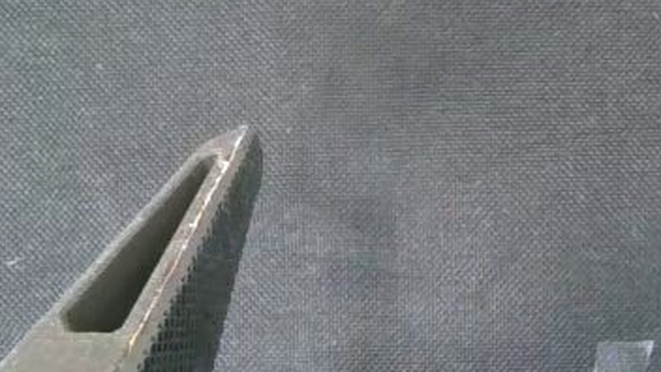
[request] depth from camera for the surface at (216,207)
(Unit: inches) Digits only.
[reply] 4.2
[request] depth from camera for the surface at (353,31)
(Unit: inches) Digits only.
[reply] 7.8
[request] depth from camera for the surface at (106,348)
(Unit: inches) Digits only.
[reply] 3.2
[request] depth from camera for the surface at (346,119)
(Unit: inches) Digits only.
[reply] 7.7
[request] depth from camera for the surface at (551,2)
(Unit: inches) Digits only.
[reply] 7.4
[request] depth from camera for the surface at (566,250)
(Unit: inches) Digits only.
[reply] 7.1
